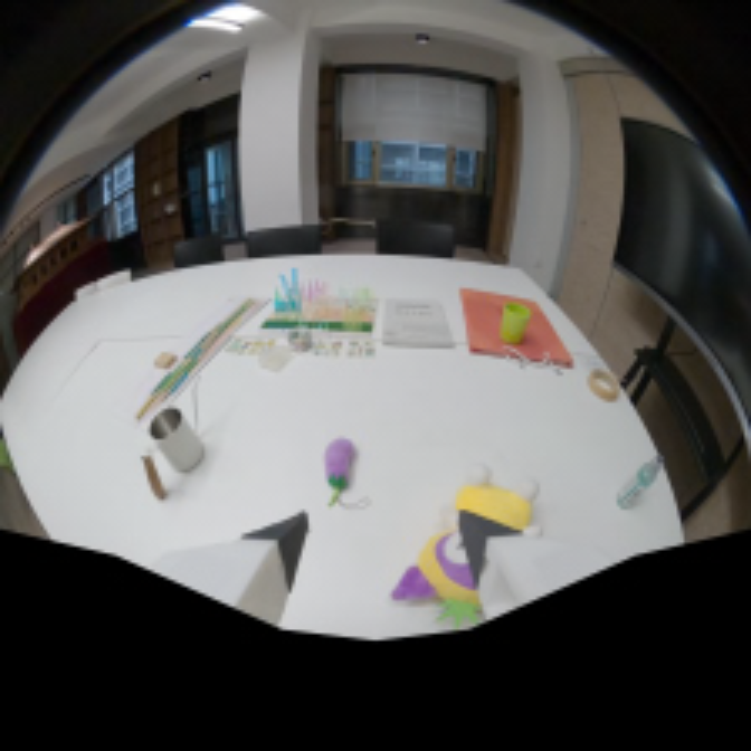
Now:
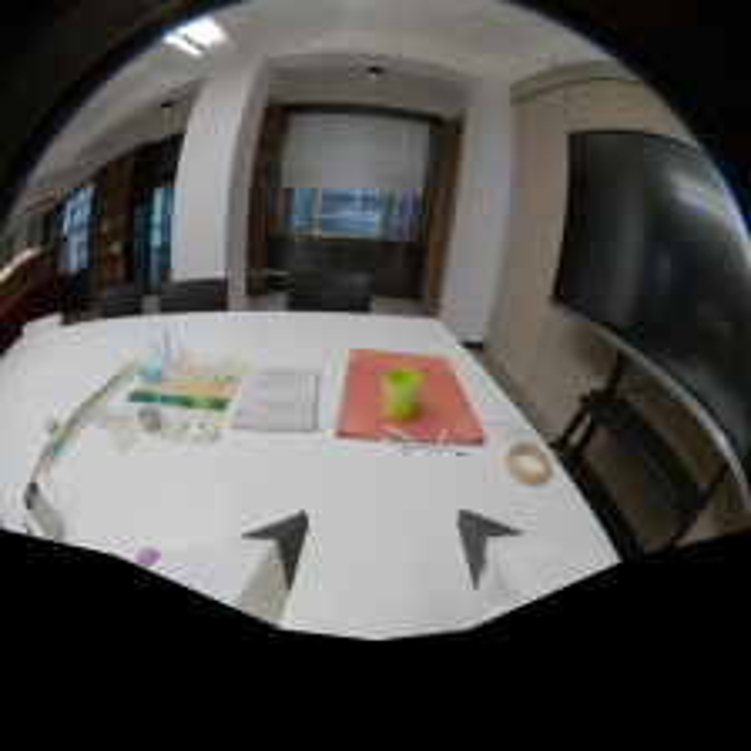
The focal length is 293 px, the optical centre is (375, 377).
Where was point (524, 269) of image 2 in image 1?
[587, 229]
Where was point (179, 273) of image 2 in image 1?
[251, 223]
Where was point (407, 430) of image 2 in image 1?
[521, 351]
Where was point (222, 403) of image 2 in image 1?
[369, 326]
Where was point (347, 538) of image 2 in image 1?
[495, 420]
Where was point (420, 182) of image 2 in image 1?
[481, 138]
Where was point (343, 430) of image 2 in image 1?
[476, 347]
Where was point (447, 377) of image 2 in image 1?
[539, 316]
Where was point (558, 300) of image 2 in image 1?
[619, 262]
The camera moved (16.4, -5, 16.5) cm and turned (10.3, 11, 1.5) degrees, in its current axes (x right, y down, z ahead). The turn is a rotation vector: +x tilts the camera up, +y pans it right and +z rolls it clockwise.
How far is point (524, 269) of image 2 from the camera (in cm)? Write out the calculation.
In image 1: (587, 229)
Lens distortion: too large to triangulate
Estimated depth ≈ 223.0 cm
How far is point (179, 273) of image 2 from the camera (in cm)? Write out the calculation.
In image 1: (251, 223)
Lens distortion: too large to triangulate
Estimated depth ≈ 225.2 cm
